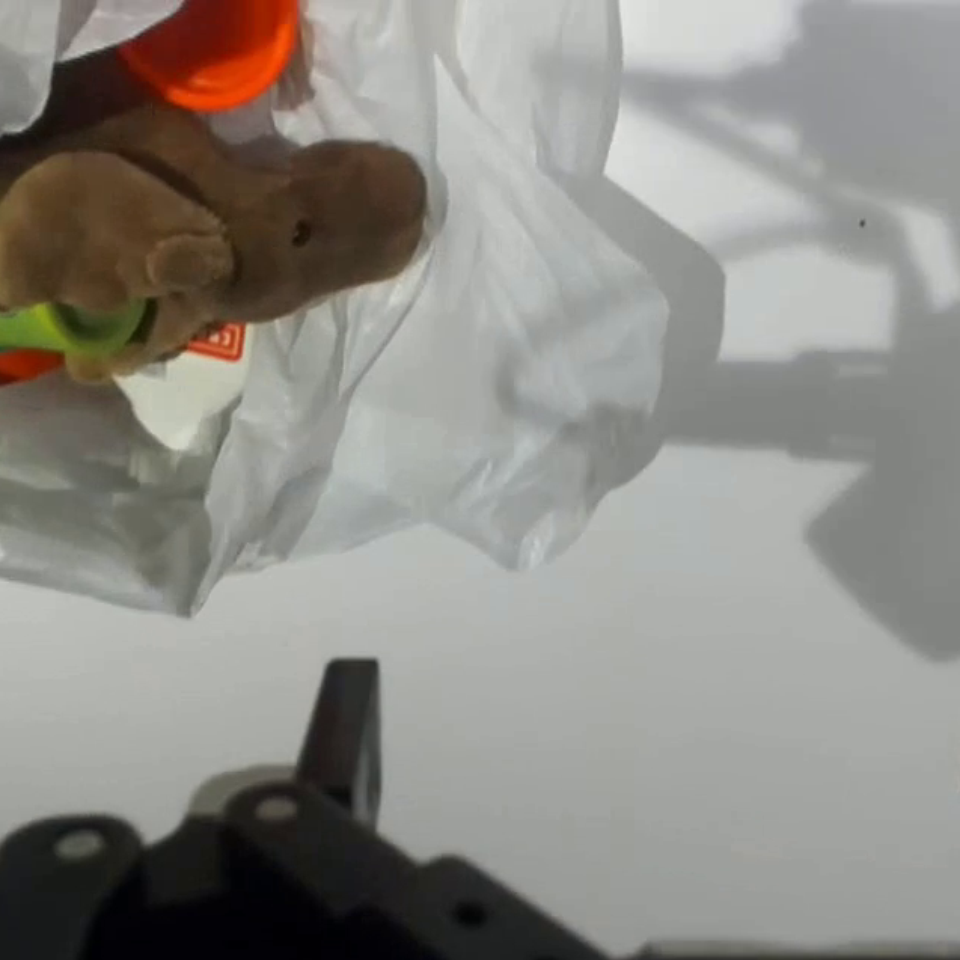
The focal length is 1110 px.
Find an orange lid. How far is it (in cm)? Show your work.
Pixel: (207, 58)
Endpoints: (121, 55), (291, 55)
Size in pixels = 291 − 121 = 170 px
Real size ≈ 4.5 cm
Depth = focal length × real size / size in pixels = 1110 × 4.5 / 170 = 29.4 cm
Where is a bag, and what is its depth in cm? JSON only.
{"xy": [448, 394], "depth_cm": 36.3}
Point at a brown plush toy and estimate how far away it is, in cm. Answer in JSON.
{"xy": [134, 216], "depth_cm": 28.7}
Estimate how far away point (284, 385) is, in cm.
35.2
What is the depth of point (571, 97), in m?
0.326
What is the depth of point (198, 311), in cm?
32.9
